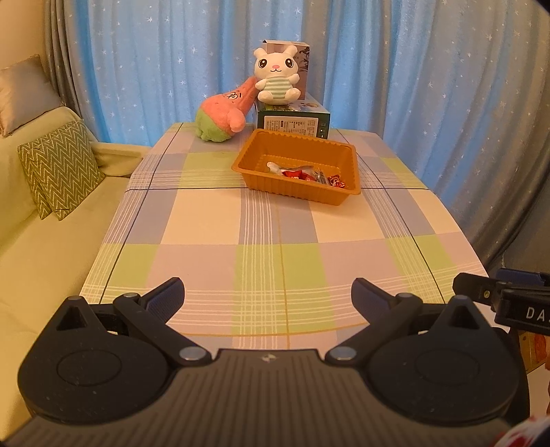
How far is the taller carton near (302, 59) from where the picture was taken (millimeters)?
Approx. 676mm
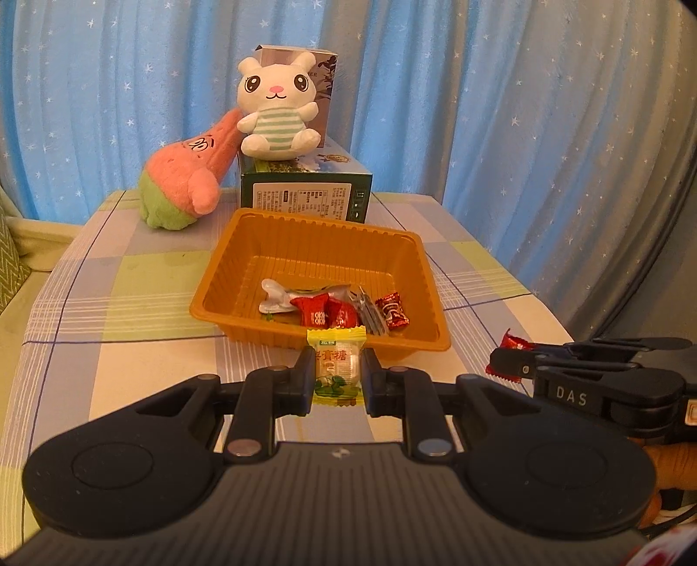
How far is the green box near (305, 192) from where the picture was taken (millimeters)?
Approx. 478mm
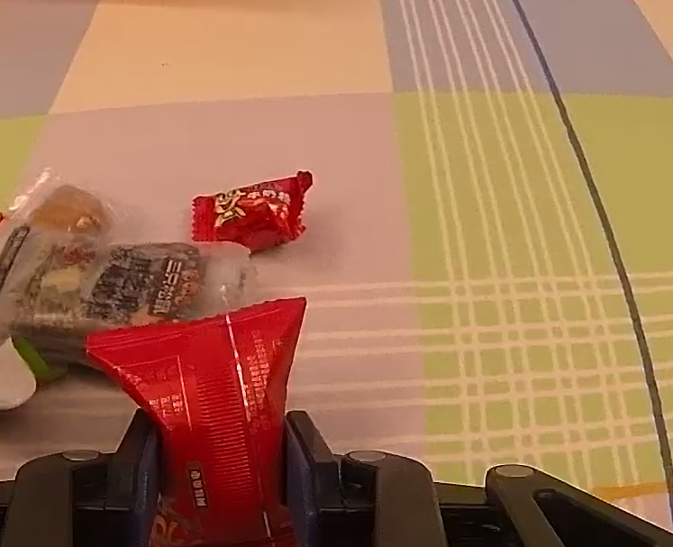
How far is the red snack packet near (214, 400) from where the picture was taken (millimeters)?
Approx. 124mm
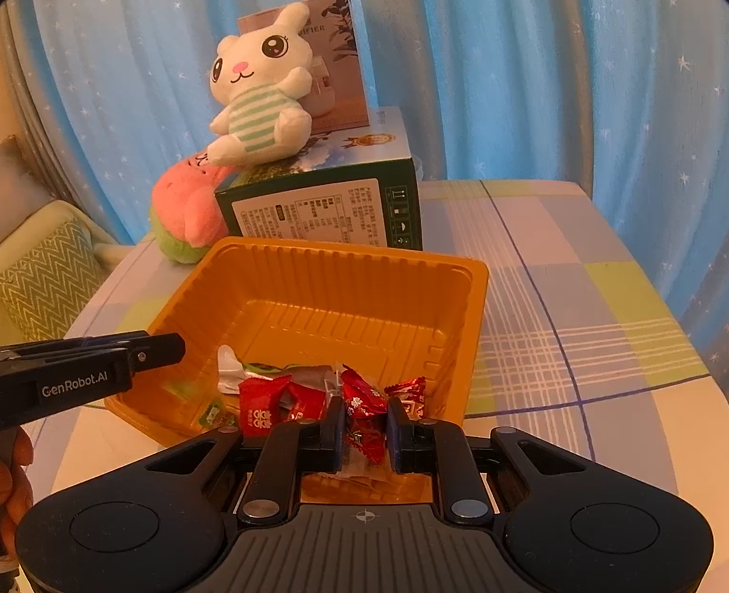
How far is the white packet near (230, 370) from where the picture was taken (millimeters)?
Approx. 282mm
